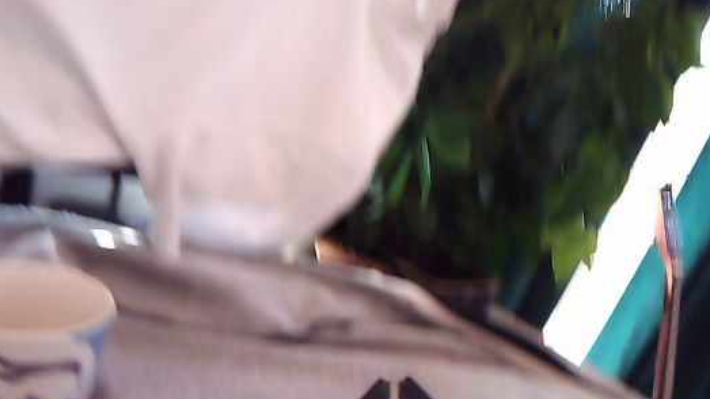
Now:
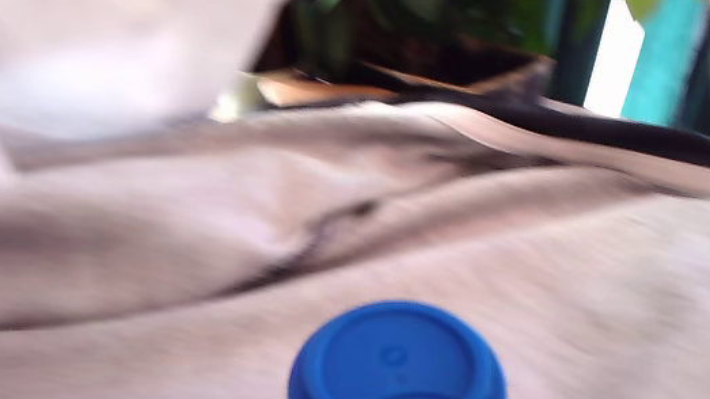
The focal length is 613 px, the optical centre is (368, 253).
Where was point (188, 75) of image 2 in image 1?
[277, 227]
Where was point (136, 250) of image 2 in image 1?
[222, 305]
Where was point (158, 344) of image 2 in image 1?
[216, 353]
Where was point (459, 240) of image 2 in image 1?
[391, 359]
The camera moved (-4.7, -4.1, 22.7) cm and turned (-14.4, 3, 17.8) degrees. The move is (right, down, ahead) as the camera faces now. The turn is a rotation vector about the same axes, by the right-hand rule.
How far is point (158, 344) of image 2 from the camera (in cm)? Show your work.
Same point in image 1: (216, 353)
Lens distortion: small
Without the rotation = (216, 353) rotated by (14.4, -3, -17.8) degrees = (199, 247)
Shift in y = 247 − 344 = -97 px
Pixels from centre = 247 − 253 = -6 px
Depth = (focal length × move down − pixels from centre × move ahead) ÷ shift = (613 × (-4.1) − (-6) × 22.7) ÷ (-97) = (-2513.3 − (-136.2)) ÷ (-97) = -2377.1 ÷ (-97) = 24.5 cm
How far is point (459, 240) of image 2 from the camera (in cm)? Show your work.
Same point in image 1: (391, 359)
Lens distortion: small
Without the rotation = (391, 359) rotated by (14.4, -3, -17.8) degrees = (366, 199)
Shift in x = 366 − 459 = -93 px
Pixels from centre = 366 − 368 = -2 px
Depth = (focal length × move right − pixels from centre × move ahead) ÷ shift = (613 × (-4.7) − (-2) × 22.7) ÷ (-93) = (-2881.1 − (-45.4)) ÷ (-93) = -2835.7 ÷ (-93) = 30.5 cm
